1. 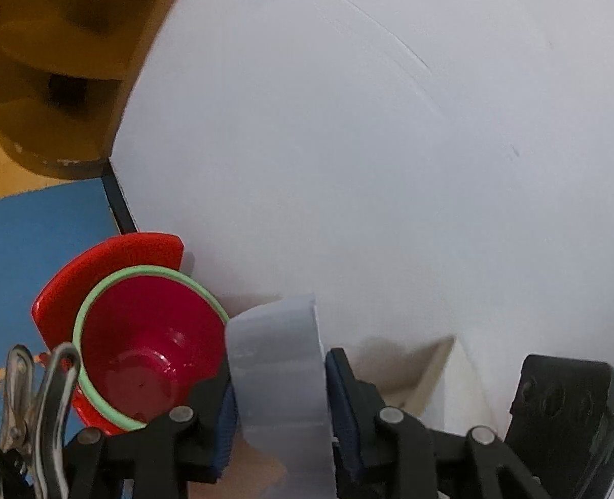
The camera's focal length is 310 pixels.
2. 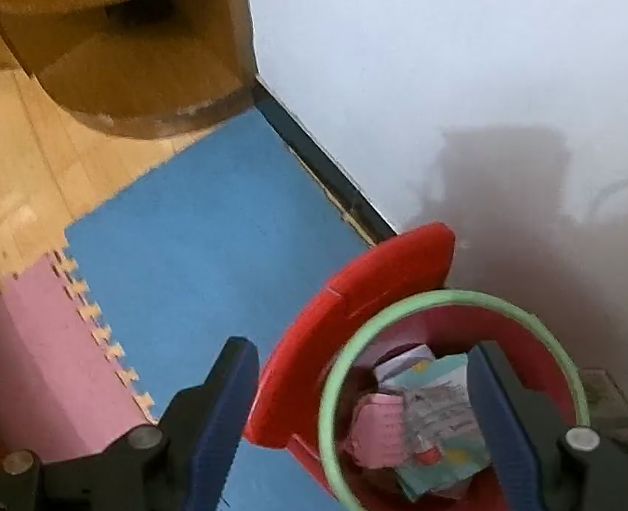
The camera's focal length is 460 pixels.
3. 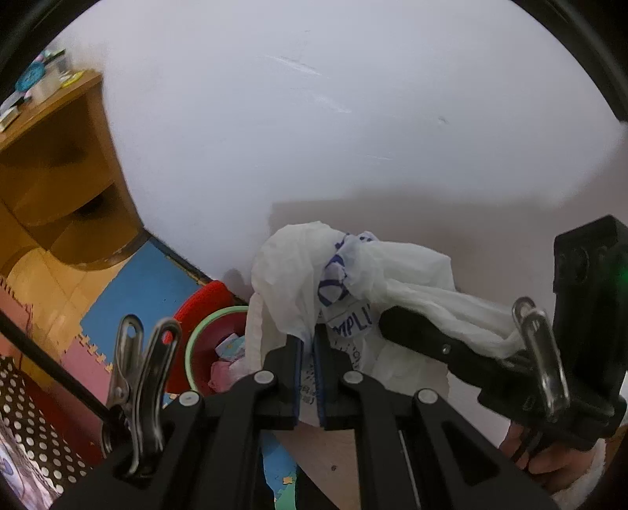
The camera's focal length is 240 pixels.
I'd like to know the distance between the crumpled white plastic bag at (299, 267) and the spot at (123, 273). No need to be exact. The 3D distance between the crumpled white plastic bag at (299, 267) and the spot at (123, 273) comes to 106 centimetres.
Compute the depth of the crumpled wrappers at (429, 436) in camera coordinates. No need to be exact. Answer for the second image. The crumpled wrappers at (429, 436) lie at roughly 48 centimetres from the camera.
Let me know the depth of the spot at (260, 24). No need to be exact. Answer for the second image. The spot at (260, 24) appears at a camera distance of 73 centimetres.
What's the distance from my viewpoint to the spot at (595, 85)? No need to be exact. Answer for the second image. The scene depth at the spot at (595, 85) is 29 centimetres.
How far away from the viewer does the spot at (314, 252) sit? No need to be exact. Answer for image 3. The camera is separated from the spot at (314, 252) by 13 centimetres.
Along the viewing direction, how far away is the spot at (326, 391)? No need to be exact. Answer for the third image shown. Looking through the camera, the spot at (326, 391) is about 8 centimetres away.
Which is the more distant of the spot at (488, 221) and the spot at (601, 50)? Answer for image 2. Between the spot at (488, 221) and the spot at (601, 50), the greater distance from the camera belongs to the spot at (488, 221).
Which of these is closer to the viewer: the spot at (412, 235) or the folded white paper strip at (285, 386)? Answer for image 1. Weighing the spot at (412, 235) against the folded white paper strip at (285, 386) for camera distance, the nearer is the folded white paper strip at (285, 386).
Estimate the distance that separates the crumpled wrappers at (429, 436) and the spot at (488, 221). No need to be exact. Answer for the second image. Taking depth into account, the crumpled wrappers at (429, 436) and the spot at (488, 221) are 27 centimetres apart.
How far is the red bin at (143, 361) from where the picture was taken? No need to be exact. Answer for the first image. Looking through the camera, the red bin at (143, 361) is about 54 centimetres away.
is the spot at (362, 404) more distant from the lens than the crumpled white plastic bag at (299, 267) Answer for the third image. No.
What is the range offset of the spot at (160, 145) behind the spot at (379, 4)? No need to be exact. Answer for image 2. How much farther the spot at (160, 145) is than the spot at (379, 4) from the camera: 56 centimetres.
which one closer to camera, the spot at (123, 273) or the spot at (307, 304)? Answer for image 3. For the spot at (123, 273) versus the spot at (307, 304), closer to the camera is the spot at (307, 304).
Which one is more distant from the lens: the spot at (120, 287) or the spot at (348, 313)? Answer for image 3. When the spot at (120, 287) and the spot at (348, 313) are compared by camera distance, the farther is the spot at (120, 287).
